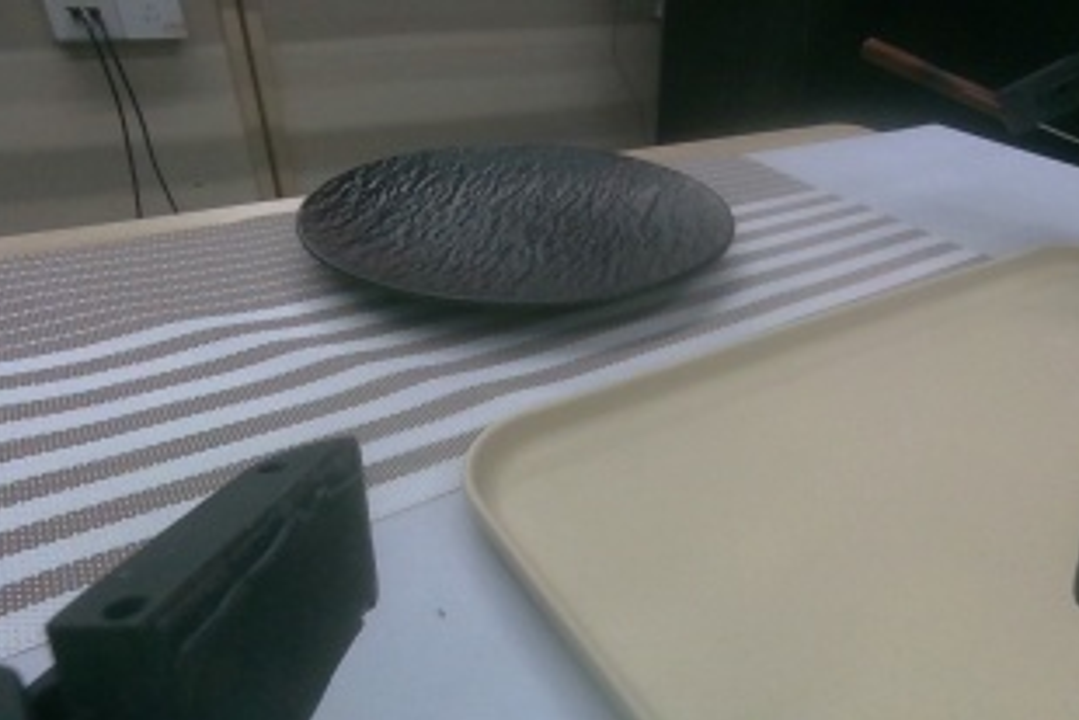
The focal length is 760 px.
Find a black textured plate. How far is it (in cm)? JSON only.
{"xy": [513, 220], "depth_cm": 39.8}
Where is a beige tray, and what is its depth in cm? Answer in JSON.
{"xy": [885, 485], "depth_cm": 24.7}
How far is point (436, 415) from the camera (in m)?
0.266
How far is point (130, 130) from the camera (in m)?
1.206
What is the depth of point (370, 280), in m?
0.304
